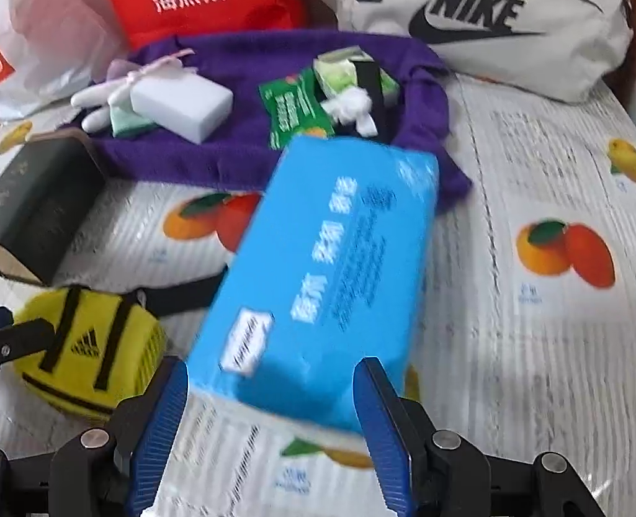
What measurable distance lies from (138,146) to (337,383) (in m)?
0.237

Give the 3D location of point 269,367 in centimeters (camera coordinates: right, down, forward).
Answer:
(-1.8, 4.1, 14.0)

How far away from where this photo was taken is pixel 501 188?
25.7 centimetres

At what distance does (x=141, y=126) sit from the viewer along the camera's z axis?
318 millimetres

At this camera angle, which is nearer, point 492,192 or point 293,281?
point 293,281

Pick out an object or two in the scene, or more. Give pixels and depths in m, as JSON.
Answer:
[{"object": "purple towel", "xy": [200, 156], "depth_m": 0.258}, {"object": "grey Nike pouch", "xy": [485, 12], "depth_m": 0.289}, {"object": "blue tissue pack", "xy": [324, 292], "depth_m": 0.155}, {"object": "white sponge", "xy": [184, 107], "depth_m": 0.288}]

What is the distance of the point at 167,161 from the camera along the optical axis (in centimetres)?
26.7

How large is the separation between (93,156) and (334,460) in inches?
11.36

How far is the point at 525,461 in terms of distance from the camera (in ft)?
0.506

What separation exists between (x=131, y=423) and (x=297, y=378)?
0.074m

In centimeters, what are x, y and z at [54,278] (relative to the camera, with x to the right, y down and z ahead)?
(-20.3, 1.5, 24.5)

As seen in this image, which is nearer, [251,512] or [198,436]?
[251,512]

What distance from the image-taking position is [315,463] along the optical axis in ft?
0.547

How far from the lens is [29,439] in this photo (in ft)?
0.562

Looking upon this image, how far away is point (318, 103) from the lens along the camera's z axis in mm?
301

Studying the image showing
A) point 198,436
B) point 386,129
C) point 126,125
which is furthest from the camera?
point 126,125

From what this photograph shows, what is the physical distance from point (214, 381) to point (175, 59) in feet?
0.984

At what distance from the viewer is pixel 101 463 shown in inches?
2.36
